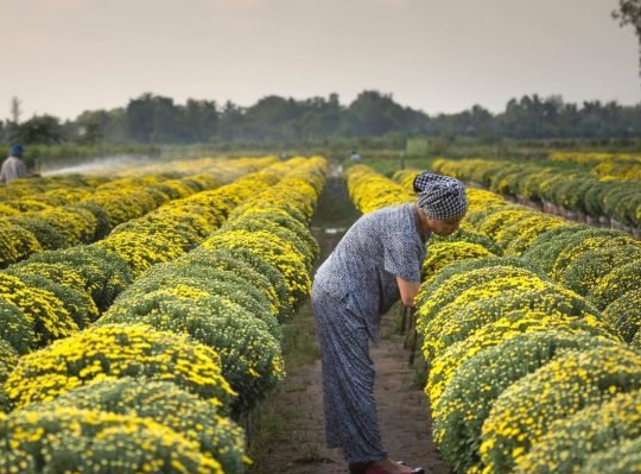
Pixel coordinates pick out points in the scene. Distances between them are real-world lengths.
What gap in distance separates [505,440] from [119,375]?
2255 millimetres

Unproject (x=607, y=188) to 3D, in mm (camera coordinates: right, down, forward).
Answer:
(7362, -1252, 26228)

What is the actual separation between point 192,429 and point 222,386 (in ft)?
3.86

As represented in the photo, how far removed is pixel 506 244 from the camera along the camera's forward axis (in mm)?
15266

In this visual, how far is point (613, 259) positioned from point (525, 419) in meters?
5.96

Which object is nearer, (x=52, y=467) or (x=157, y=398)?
(x=52, y=467)

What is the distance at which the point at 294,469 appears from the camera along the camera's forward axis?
30.0 feet

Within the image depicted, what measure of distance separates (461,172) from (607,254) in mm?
40793

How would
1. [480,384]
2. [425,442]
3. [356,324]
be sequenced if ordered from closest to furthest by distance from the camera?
[480,384]
[356,324]
[425,442]

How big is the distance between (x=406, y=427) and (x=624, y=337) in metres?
2.68

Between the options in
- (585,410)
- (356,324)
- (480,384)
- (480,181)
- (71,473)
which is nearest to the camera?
(71,473)

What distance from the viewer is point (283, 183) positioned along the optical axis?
28.5 meters

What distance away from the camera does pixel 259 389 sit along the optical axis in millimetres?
7552

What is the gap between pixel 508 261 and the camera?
10.2 meters

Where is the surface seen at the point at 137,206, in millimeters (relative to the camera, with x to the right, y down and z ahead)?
(-4034, -678, 22278)

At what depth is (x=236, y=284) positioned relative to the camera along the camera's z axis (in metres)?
9.26

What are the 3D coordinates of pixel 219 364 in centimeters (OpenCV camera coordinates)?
(-68, 85, 686)

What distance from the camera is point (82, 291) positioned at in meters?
10.2

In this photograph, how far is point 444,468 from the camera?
29.9 feet

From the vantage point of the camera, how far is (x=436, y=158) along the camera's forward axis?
7192 cm

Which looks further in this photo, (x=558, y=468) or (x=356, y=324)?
(x=356, y=324)

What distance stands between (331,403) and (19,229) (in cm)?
776

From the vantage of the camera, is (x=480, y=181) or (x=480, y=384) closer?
(x=480, y=384)
